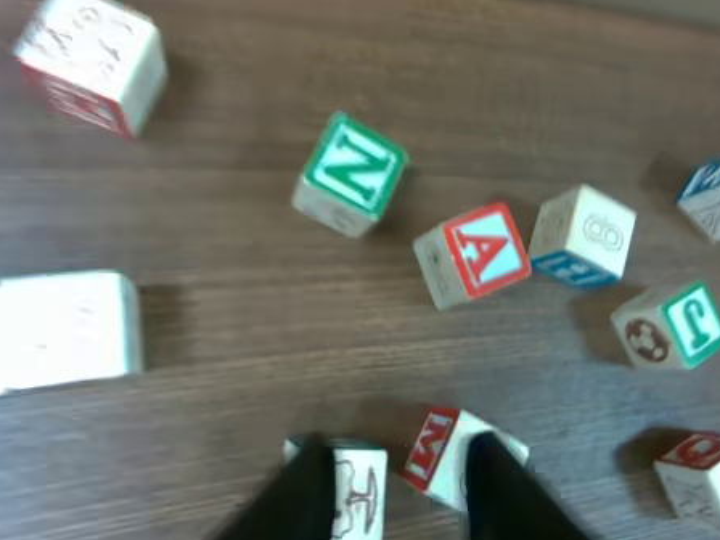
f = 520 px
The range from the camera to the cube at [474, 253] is 7.3in.
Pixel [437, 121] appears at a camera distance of 9.0in.
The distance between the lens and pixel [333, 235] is 8.1in.
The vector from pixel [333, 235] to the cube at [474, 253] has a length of 2.2in.
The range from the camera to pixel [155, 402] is 7.1in.
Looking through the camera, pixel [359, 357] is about 7.9in away.
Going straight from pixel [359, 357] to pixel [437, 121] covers 4.3in.
